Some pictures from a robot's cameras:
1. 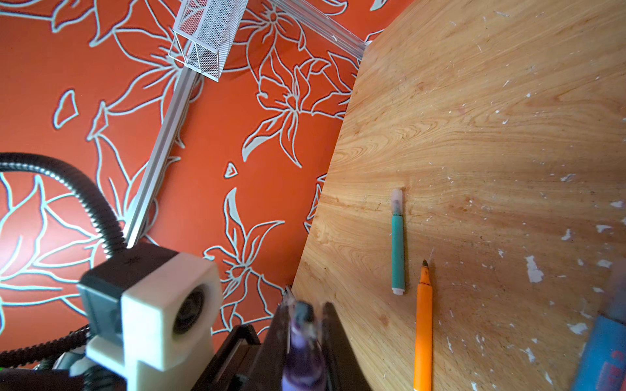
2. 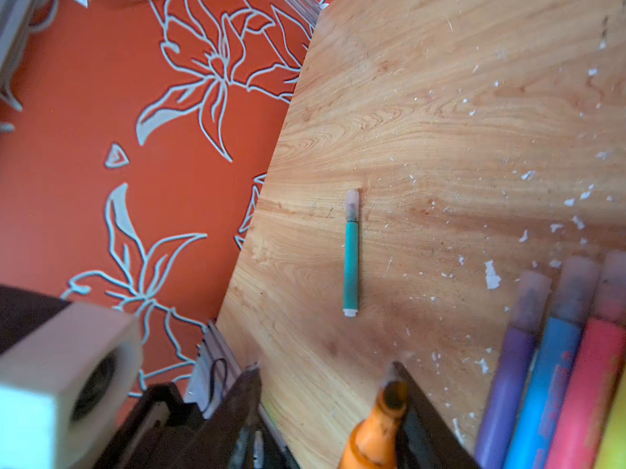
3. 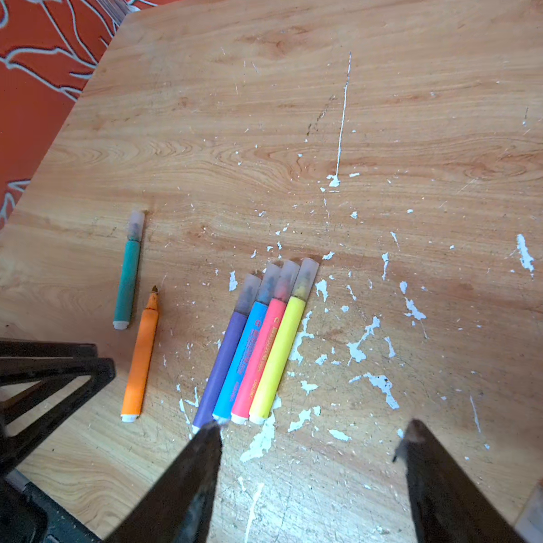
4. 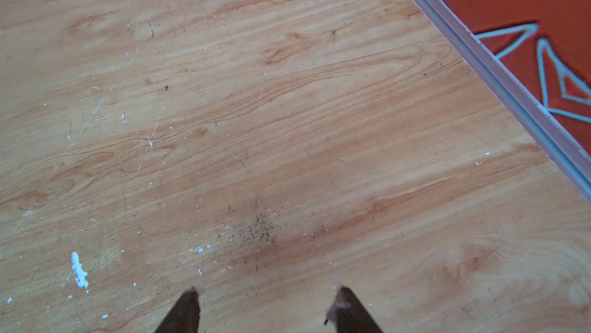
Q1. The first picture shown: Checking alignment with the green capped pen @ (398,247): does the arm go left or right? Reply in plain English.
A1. From what I can see, right.

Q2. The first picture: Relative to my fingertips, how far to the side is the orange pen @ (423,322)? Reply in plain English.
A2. Probably 12.6 cm right.

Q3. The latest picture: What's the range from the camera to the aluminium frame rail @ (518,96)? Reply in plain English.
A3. That's 29.6 cm.

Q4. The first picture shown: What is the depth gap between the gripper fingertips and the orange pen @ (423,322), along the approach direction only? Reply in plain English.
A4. 8.5 cm or so.

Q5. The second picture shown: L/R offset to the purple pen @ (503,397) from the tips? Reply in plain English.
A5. Around 11.0 cm right.

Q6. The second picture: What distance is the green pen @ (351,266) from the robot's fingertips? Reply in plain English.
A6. Something like 20.0 cm.

